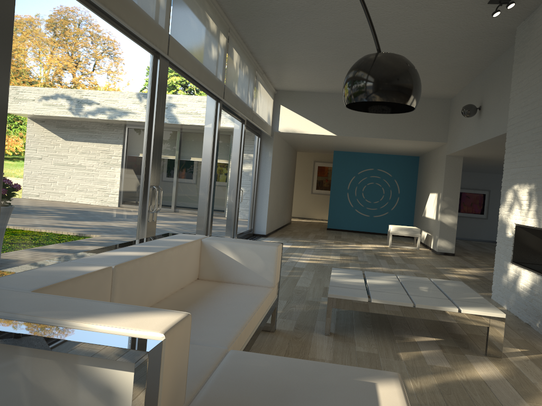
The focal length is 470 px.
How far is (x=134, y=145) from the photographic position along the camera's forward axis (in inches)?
145

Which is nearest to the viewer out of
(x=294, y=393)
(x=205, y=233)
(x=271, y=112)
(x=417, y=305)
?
(x=294, y=393)

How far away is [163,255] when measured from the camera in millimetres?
2544

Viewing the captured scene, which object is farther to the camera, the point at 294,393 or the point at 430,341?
the point at 430,341

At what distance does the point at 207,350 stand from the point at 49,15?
1.98 metres

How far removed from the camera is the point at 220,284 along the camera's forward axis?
3.14m

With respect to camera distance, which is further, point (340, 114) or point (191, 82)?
point (340, 114)

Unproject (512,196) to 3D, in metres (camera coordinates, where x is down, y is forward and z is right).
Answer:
(0.00, 4.90, 2.52)

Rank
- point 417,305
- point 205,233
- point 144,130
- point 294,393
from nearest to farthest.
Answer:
point 294,393 < point 417,305 < point 144,130 < point 205,233

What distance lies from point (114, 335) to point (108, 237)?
2371mm

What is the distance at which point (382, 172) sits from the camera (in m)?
12.7

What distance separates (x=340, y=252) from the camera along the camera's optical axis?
27.0 ft

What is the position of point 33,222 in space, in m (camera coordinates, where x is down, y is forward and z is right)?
(0.14, 2.57, -1.30)

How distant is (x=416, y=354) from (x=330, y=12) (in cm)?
377

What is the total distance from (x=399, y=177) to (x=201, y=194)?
27.3 feet

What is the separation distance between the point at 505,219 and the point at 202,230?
135 inches

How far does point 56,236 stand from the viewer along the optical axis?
2782mm

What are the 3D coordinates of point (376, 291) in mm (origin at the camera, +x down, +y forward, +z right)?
(734, 3639, 815)

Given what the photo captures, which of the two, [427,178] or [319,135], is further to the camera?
[427,178]

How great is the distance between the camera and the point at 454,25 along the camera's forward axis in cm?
533

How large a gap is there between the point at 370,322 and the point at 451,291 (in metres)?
0.73

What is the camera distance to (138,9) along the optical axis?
11.2ft

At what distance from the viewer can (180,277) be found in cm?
285
